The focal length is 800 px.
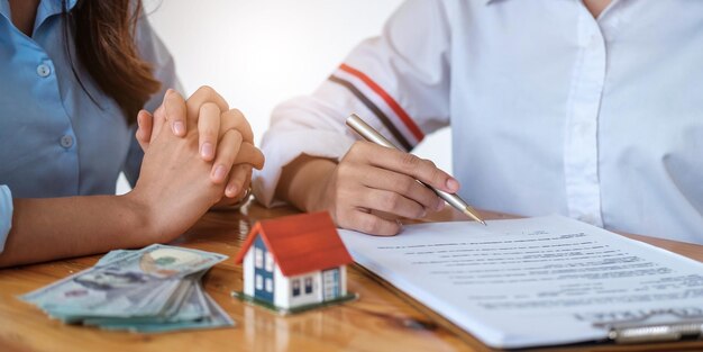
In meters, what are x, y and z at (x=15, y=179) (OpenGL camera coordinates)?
(-0.43, 0.00, -1.01)

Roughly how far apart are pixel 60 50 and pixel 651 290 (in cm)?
83

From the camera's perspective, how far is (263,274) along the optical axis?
1.94 feet

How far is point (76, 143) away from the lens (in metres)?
1.08

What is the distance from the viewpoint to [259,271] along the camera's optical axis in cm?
59

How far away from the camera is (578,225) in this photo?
862 millimetres

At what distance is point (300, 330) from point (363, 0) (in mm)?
2753

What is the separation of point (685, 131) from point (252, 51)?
100 inches

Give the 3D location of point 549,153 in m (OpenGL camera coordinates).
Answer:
(0.30, 0.03, -1.21)

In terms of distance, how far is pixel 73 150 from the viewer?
3.50ft

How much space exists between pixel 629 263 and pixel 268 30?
283 centimetres

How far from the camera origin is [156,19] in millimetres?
3477

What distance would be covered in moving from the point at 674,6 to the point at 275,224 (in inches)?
30.8

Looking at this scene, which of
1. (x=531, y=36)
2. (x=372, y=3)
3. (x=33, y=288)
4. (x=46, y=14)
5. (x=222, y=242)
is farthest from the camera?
(x=372, y=3)

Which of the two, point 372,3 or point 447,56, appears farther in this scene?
point 372,3

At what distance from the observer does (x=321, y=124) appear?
1.23m

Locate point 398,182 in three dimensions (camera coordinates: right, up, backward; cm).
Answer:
(5, -1, -87)

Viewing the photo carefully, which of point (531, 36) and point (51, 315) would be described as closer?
point (51, 315)

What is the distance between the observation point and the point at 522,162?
1.25m

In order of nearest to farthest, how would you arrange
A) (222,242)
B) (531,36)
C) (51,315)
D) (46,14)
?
(51,315) < (222,242) < (46,14) < (531,36)

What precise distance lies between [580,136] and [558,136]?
37 mm

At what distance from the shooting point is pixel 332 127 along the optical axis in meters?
1.23
